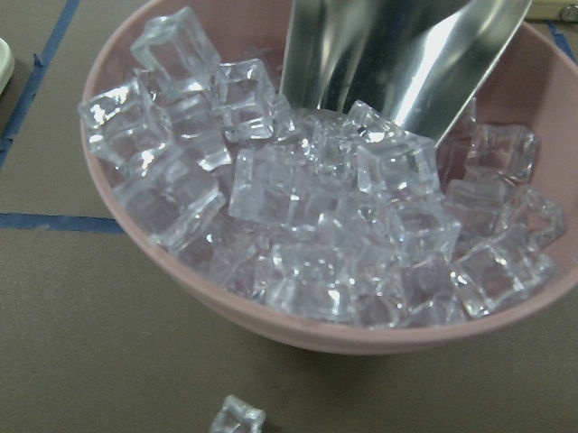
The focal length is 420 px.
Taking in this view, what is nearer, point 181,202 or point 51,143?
point 181,202

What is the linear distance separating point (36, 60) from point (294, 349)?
0.28 m

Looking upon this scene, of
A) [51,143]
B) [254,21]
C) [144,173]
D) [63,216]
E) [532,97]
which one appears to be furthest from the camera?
[51,143]

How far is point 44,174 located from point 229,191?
14.8 cm

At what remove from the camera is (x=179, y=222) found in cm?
15.6

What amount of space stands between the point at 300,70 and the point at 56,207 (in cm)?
16.2

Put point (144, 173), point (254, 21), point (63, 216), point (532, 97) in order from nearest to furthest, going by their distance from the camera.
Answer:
point (144, 173) → point (532, 97) → point (254, 21) → point (63, 216)

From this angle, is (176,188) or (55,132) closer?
(176,188)

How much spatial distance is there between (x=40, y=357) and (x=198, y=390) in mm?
80

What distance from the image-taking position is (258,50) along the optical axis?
228 mm

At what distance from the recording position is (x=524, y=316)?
0.12 m

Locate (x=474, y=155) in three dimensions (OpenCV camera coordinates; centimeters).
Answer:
(9.1, -3.1, 20.6)

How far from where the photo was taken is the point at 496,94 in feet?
0.68

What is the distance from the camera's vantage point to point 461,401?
20.3cm

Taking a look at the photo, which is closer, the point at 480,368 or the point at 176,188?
the point at 176,188

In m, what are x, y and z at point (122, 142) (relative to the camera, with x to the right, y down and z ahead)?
(-0.066, -0.030, 0.165)

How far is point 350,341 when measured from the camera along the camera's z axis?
11.5 centimetres

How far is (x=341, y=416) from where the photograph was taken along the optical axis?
198 millimetres

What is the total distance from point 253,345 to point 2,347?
0.409ft

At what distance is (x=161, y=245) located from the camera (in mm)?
146

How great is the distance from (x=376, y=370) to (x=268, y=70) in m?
0.17

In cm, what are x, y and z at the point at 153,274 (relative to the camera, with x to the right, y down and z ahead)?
(-7.4, 3.0, 23.0)

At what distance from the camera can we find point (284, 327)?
116mm
